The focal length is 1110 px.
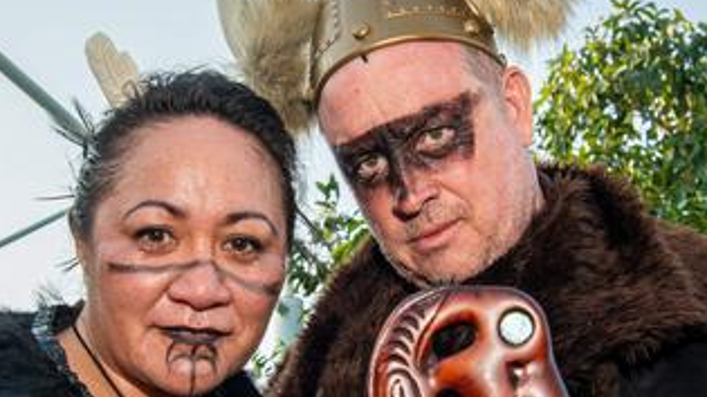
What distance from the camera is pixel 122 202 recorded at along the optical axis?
5.47ft

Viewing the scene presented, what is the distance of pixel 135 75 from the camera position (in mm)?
2041

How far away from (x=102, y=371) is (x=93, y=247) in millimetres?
193

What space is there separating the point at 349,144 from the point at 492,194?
10.0 inches

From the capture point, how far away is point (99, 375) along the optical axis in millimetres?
1684

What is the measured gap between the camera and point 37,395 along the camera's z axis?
1.52 meters

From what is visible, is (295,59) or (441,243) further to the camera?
(295,59)

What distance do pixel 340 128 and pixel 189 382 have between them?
0.53 meters

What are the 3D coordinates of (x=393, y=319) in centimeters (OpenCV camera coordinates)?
(4, 13, 121)

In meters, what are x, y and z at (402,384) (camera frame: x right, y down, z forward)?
(0.05, 0.20, 1.18)

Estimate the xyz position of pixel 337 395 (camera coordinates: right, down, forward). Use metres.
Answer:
(-0.03, 0.33, 1.84)

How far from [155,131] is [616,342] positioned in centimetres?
77

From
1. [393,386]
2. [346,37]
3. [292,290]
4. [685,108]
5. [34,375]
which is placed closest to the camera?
[393,386]

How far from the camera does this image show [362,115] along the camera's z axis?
1.87 metres

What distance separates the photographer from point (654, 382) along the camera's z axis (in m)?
1.57

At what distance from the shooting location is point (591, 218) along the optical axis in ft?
5.75

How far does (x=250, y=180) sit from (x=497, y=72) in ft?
1.78

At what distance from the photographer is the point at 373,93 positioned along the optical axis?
6.19 ft

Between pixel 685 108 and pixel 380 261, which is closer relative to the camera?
pixel 380 261

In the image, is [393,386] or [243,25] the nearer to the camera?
[393,386]

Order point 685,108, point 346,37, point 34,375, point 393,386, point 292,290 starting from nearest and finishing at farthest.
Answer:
point 393,386, point 34,375, point 346,37, point 292,290, point 685,108

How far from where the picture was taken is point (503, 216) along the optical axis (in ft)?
5.94

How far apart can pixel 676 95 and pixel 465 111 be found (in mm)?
4633
